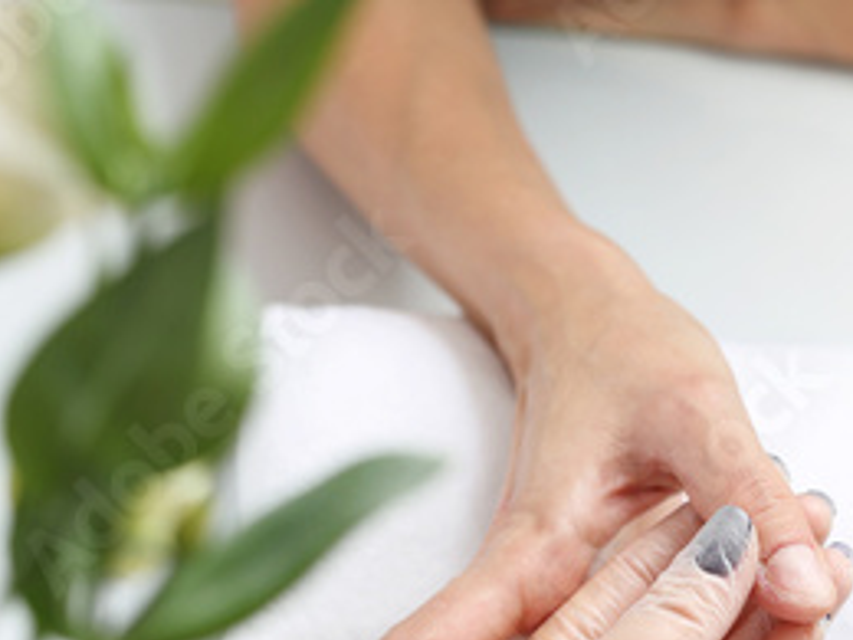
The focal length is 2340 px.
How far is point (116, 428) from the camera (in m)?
0.339
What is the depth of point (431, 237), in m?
0.703
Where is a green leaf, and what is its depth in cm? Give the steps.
Pixel: (123, 411)
Edges: (21, 592), (218, 224)
Size in the image = sqrt((218 - 21)**2 + (592 - 224)**2) = 417 px
Real size ~ 6.0 cm
Distance from the camera = focal length * real size / size in the image = 2340 * 6.0 / 417 = 33.7 cm
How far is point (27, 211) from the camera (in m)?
0.341
